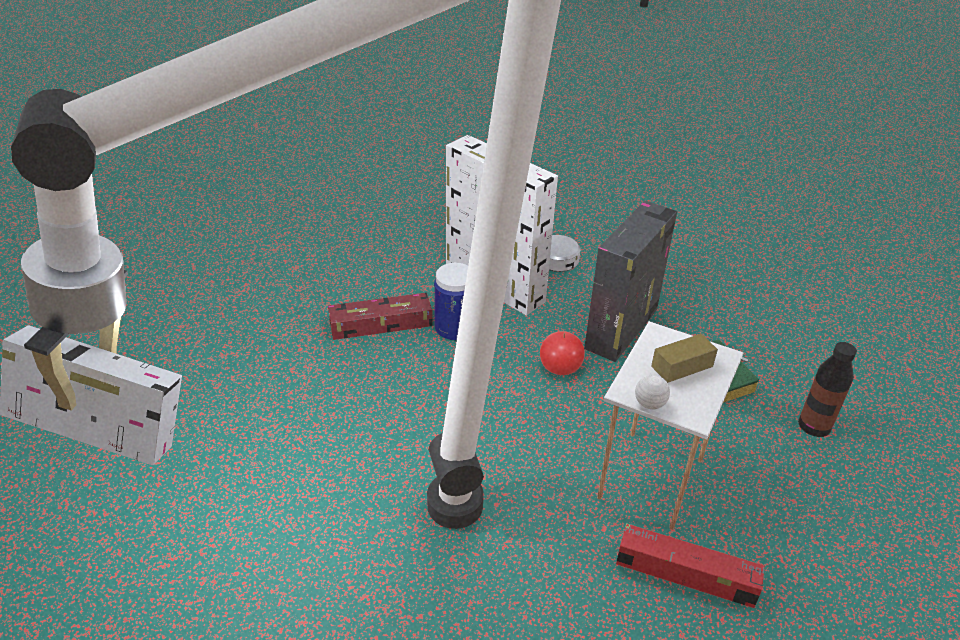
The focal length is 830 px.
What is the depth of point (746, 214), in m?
1.797
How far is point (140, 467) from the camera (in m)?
1.213
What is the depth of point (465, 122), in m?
2.104
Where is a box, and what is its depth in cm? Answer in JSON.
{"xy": [684, 357], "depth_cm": 106.2}
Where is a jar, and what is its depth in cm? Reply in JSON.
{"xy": [449, 298], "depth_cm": 138.5}
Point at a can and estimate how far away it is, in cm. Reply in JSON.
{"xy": [563, 253], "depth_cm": 160.3}
